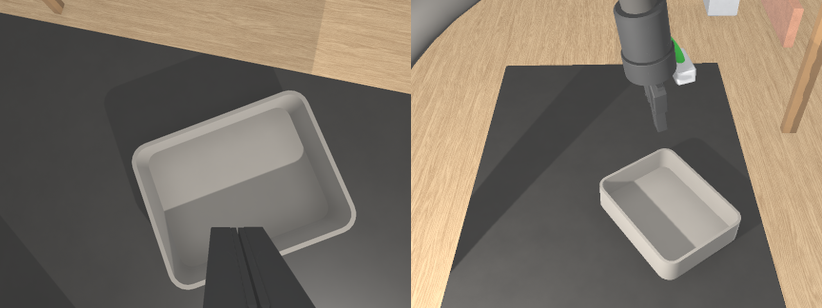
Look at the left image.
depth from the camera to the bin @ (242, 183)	12.5 in
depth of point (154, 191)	12.1 in
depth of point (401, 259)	11.9 in
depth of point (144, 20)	52.3 in
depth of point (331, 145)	12.7 in
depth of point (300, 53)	49.9 in
